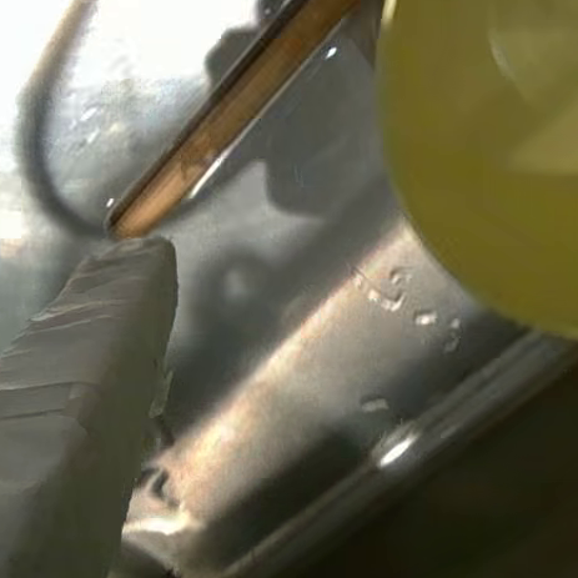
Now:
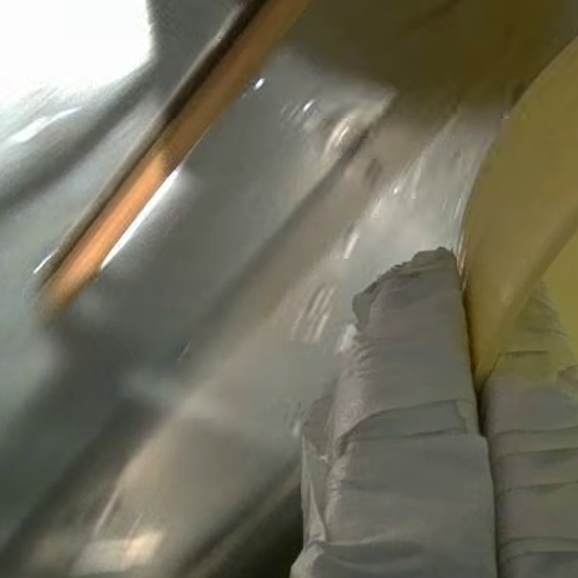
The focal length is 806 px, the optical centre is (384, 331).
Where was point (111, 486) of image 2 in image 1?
[155, 462]
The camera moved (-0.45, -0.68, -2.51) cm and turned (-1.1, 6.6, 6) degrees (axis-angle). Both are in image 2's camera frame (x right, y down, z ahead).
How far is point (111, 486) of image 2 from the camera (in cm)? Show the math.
Same point in image 1: (155, 462)
Lens distortion: small
With the camera's turn undone = (155, 462) rotated by (1.1, -6.6, -6) degrees = (67, 480)
Parallax in x = 67 − 111 = -44 px
Pixels from centre = 67 − 384 = -317 px
Depth = (focal length × move right − pixels from centre × move ahead) ÷ parallax = (806 × (-0.45) − (-317) × (-2.51)) ÷ (-44) = (-362.7 − 795.67) ÷ (-44) = -1158.37 ÷ (-44) = 26.3 cm
